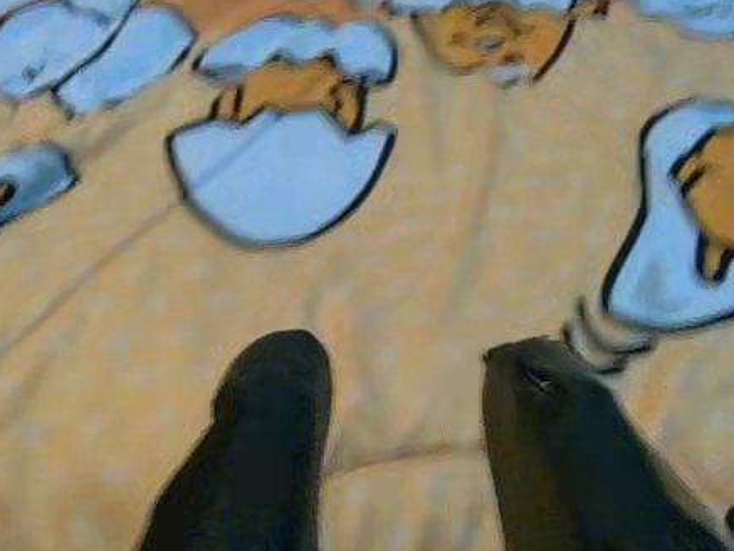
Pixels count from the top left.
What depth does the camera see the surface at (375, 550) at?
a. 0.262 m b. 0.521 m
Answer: a
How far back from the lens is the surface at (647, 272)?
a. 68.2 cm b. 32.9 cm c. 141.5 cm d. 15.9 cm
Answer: b
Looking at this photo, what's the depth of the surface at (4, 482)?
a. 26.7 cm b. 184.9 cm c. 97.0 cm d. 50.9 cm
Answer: a
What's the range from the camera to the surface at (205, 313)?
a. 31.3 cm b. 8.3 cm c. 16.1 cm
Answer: a
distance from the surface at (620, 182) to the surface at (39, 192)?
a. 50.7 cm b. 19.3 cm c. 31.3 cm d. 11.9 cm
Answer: c
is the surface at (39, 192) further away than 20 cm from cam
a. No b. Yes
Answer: b
